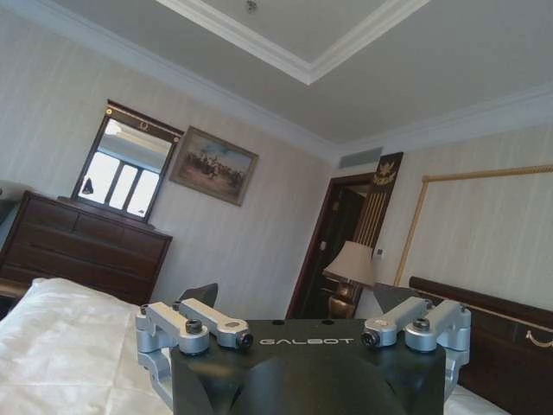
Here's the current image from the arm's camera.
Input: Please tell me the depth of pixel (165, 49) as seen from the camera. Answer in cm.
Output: 309.7
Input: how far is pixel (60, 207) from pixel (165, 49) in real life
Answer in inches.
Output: 65.4
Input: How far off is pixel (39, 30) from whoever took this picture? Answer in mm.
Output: 2988
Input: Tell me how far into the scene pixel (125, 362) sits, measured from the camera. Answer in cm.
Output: 91.5
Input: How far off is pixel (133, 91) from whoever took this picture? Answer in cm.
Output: 329.1
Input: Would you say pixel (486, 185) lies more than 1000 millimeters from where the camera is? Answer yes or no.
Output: yes
